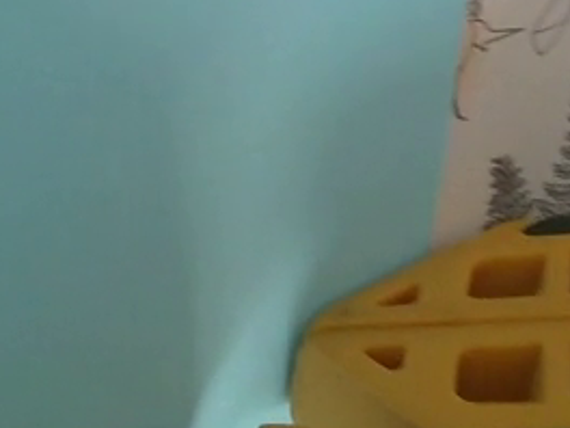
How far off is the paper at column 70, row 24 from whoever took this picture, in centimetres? 8
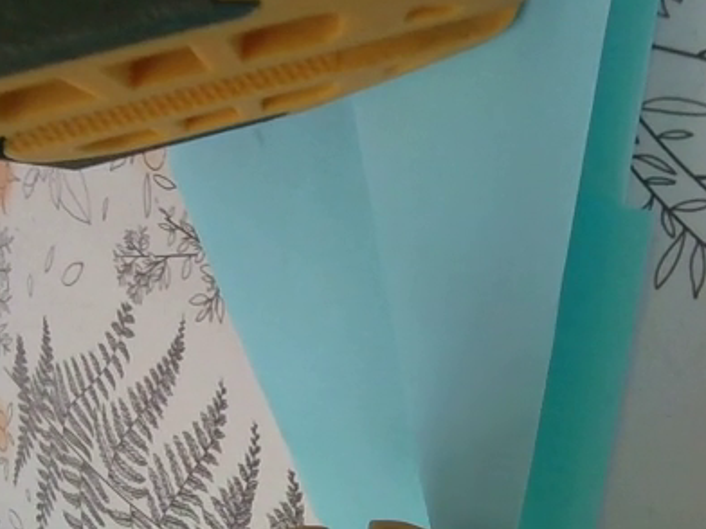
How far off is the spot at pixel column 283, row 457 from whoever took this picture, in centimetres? 14
